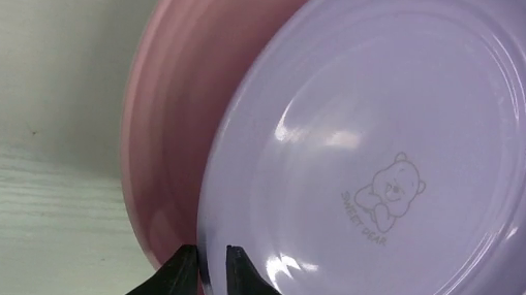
Input: To reach the lavender plate seen at <381, 162>, which way would the pink plate seen at <225, 4> need to slide across the image, right or left?
Output: Right.
Input: Relative to where the pink plate seen at <225, 4> is in the frame, is the lavender plate seen at <381, 162> up or down?
Output: Down.
